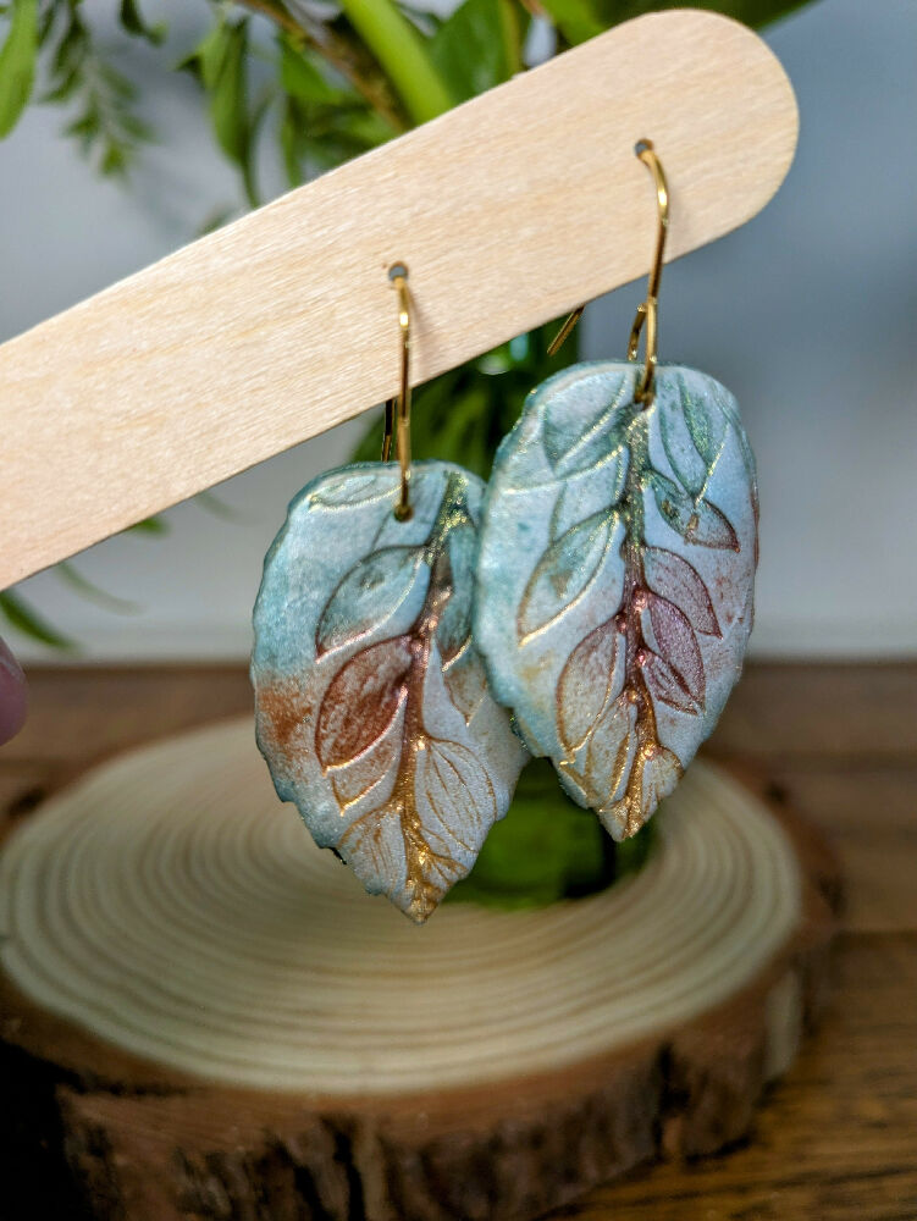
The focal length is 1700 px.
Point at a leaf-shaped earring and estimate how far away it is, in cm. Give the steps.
Position in the image: (622, 565)
Edge pixels: (612, 834), (646, 141)
Span in the image = √((646 − 612)² + (834 − 141)²) = 694 px
True span ≈ 5.8 cm
Distance from the camera = focal length × true span ÷ span in the image = 1700 × 5.8 ÷ 694 = 14.2 cm
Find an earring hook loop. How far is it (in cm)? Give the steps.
Position in the image: (653, 286)
Edge pixels: (636, 398), (651, 142)
Span in the image = √((651 − 636)² + (398 − 142)²) = 256 px
True span ≈ 2.1 cm
Distance from the camera = focal length × true span ÷ span in the image = 1700 × 2.1 ÷ 256 = 13.9 cm
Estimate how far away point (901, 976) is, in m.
0.188
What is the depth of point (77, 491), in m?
0.137
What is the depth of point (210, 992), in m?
0.168
